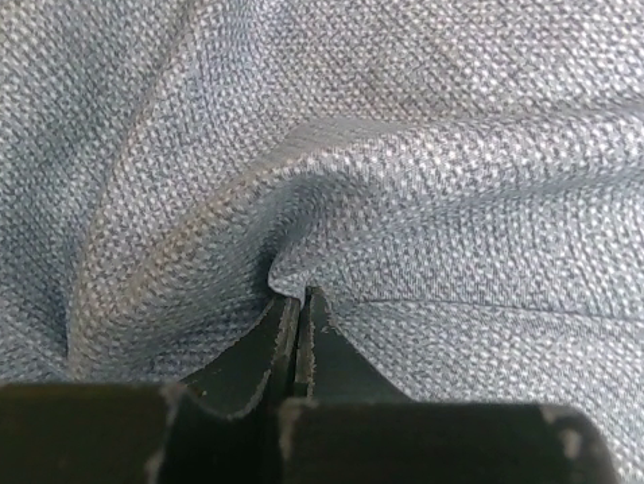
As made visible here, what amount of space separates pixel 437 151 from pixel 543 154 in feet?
0.09

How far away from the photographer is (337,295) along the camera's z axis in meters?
0.16

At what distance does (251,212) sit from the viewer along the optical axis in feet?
0.47

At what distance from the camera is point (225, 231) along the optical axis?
0.468 feet

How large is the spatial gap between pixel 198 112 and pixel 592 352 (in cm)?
13.3

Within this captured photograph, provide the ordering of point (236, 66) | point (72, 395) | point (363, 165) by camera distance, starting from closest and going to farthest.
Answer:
point (72, 395)
point (363, 165)
point (236, 66)

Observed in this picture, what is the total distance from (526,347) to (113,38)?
6.08 inches

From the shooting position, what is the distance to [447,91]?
0.493 ft

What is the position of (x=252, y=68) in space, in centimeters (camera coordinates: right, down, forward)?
(-2.2, -5.5, 16.5)

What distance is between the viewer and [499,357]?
0.15m

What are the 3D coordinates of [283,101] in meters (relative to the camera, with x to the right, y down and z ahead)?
(-0.012, -0.044, 0.163)

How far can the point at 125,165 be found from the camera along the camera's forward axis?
0.507ft

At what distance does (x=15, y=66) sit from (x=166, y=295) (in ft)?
0.27

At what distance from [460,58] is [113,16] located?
10.6 cm

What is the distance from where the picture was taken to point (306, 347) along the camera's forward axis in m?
0.10

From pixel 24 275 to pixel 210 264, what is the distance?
6.5 cm

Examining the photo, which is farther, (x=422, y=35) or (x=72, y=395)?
(x=422, y=35)

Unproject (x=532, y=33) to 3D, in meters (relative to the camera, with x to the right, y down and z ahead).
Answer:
(0.059, -0.059, 0.146)

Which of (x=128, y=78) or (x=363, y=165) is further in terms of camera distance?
(x=128, y=78)

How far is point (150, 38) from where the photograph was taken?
165 millimetres

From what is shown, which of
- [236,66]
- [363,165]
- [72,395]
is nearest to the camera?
[72,395]

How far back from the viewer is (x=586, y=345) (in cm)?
14.6

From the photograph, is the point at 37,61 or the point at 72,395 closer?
the point at 72,395
